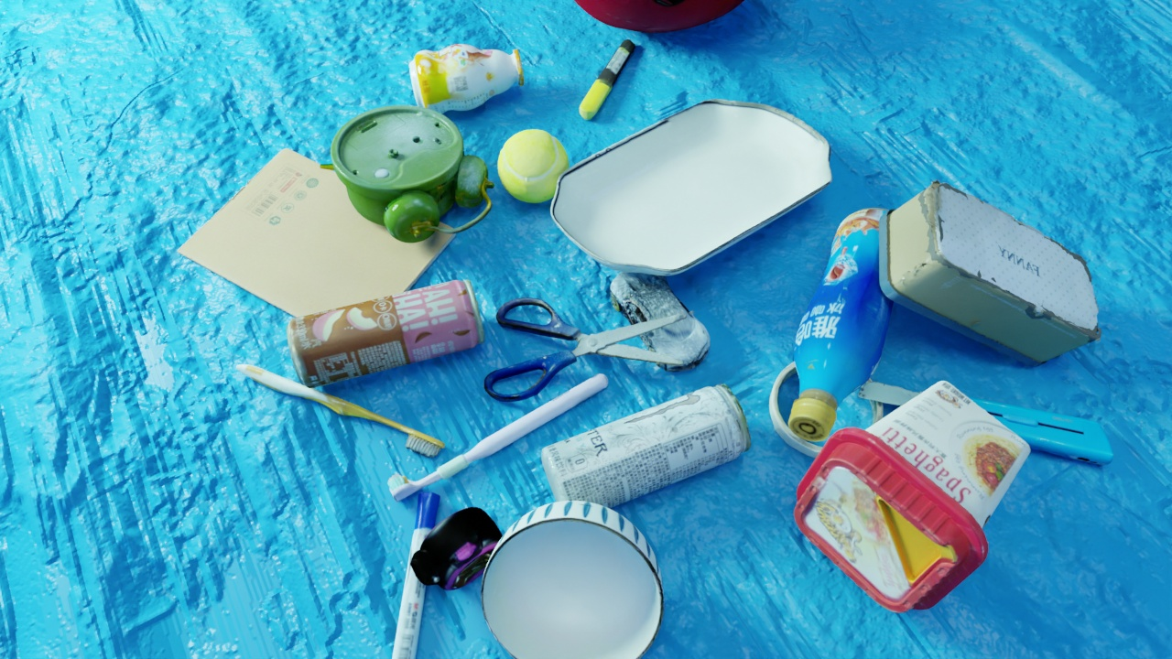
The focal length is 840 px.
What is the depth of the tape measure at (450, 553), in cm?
58.3
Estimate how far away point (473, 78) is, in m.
0.80
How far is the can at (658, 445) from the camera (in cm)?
61.7
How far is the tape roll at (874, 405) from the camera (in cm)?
65.7
